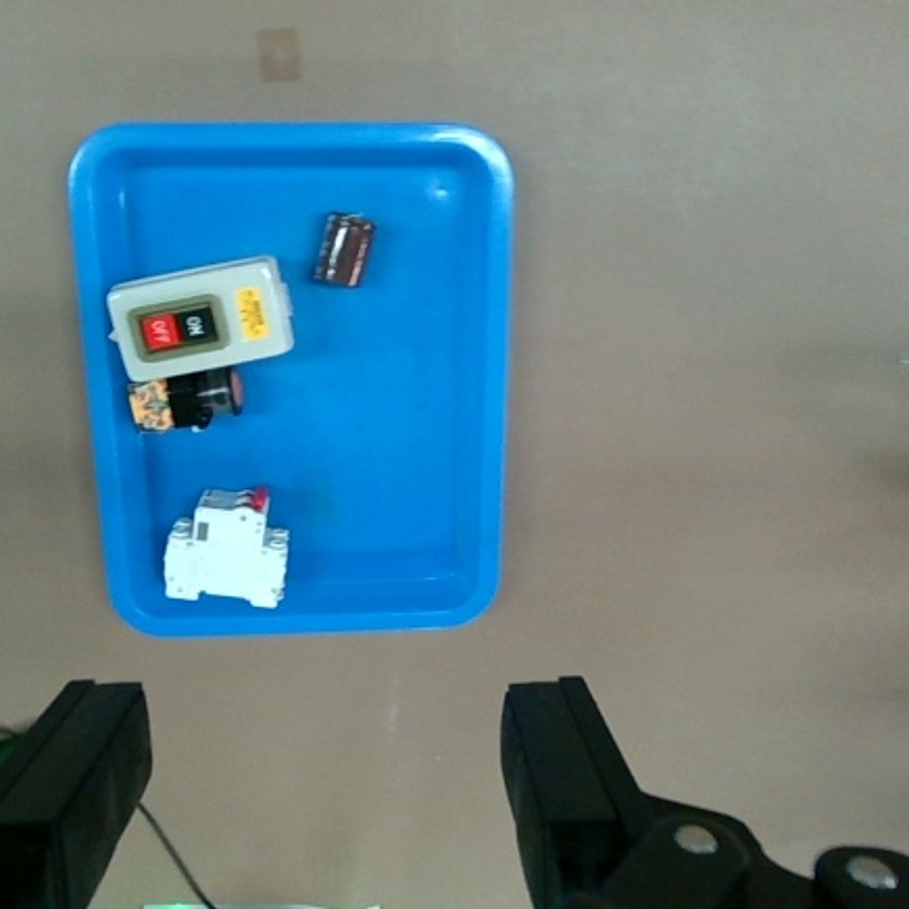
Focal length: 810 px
Q1. If I drew a straight line from the red button at (159,326) to the blue tray at (374,428), how long would it be?
[A] 6.3 inches
[B] 3.1 inches
A1. A

Q2. Estimate the blue tray's real width, not how big it looks in the image.
[A] 10.3 inches
[B] 21.7 inches
A2. A

Q3. Which is the more faraway one, the blue tray or the red button at (159,326)?
[A] the red button
[B] the blue tray
A3. B

